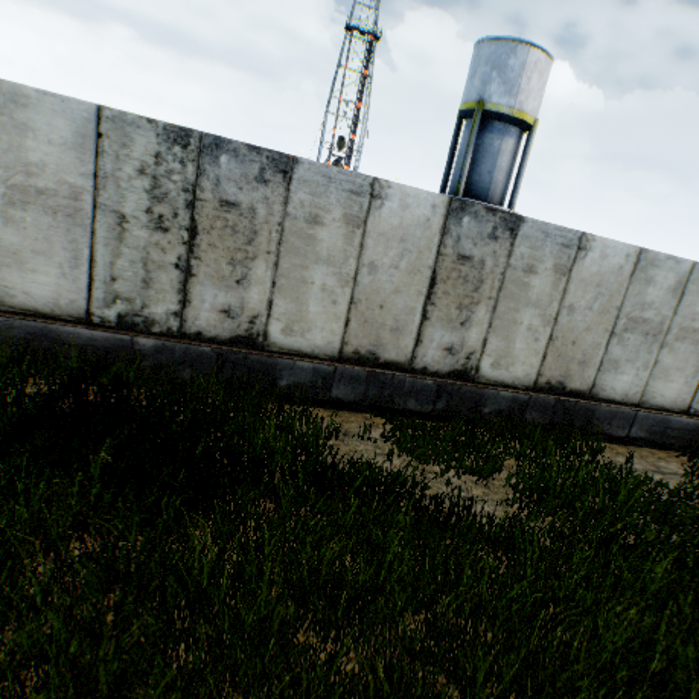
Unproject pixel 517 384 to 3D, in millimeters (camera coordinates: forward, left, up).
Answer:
(8693, -3105, -641)

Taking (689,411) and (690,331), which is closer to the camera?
(690,331)

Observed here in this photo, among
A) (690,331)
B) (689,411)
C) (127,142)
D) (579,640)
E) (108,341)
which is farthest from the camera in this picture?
(689,411)

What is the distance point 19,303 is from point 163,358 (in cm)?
197

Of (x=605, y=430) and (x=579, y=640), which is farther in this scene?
(x=605, y=430)

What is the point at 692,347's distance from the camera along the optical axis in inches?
352

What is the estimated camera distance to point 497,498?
6.47m

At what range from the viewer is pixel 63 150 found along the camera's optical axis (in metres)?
6.82

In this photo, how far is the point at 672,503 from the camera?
6.68 m

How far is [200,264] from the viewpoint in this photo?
24.4ft

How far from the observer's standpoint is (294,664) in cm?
331

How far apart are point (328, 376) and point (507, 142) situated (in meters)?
21.7

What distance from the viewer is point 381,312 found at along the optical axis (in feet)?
26.2

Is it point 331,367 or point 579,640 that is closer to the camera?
point 579,640

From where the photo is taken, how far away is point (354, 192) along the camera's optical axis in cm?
738

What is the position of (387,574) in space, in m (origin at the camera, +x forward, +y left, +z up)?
(4.20, -0.34, -1.97)

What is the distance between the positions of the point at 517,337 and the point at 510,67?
20668 mm

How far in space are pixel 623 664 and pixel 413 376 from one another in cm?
521

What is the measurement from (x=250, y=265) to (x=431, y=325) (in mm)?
3042

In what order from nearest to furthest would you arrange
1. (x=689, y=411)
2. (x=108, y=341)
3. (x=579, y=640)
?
1. (x=579, y=640)
2. (x=108, y=341)
3. (x=689, y=411)

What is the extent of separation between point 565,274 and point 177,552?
23.6ft

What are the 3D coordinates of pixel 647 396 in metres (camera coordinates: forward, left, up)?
(9.15, -5.98, -0.94)

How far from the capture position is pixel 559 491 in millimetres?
6423
